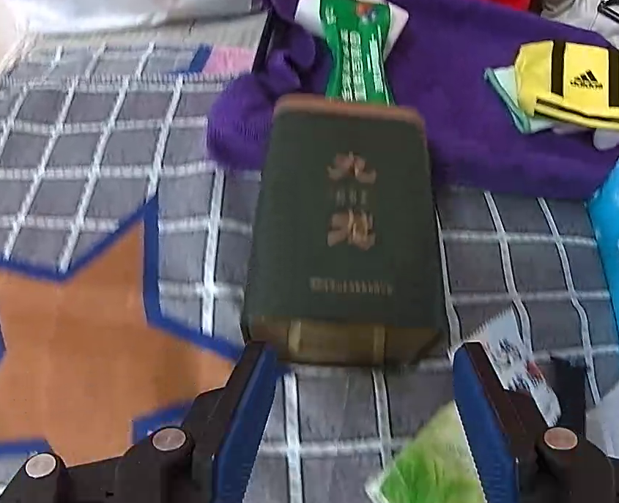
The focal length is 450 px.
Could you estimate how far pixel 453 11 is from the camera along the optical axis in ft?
1.159

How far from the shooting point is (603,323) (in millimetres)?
233

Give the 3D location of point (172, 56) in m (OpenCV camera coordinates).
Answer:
(-0.110, -0.150, 0.316)

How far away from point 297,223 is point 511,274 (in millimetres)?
142

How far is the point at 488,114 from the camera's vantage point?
30.8 centimetres

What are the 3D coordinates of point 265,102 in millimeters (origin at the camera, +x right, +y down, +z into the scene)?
(-26, -84, 245)

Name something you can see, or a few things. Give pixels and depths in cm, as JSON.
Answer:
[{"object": "dark green box", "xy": [346, 236], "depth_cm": 17.8}, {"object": "white block", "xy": [394, 16], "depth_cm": 31.7}, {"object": "purple towel", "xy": [445, 53], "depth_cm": 34.3}, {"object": "green packet", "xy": [355, 53], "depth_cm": 29.4}]

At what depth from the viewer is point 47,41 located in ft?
1.042

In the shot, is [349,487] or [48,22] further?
[48,22]

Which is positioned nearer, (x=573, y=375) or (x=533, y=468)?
(x=533, y=468)

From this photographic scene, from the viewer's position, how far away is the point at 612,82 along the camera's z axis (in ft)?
0.866

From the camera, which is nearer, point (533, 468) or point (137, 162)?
point (533, 468)

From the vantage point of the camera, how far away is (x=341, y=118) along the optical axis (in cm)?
21.2

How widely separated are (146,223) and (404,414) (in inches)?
6.73

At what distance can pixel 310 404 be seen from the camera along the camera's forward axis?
0.203m

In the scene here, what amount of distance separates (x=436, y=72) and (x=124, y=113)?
0.781ft

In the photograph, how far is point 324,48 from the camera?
32.6 centimetres

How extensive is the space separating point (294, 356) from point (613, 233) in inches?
8.40
